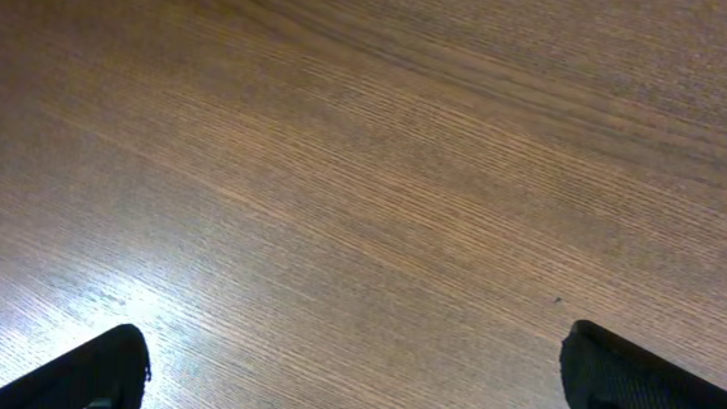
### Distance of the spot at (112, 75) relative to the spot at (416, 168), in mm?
205 mm

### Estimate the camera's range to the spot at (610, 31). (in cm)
22.0 cm

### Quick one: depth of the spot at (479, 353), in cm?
21.9 cm

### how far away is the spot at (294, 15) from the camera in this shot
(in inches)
9.8 in

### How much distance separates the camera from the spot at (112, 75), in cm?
26.5 cm

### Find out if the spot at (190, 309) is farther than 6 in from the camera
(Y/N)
Y

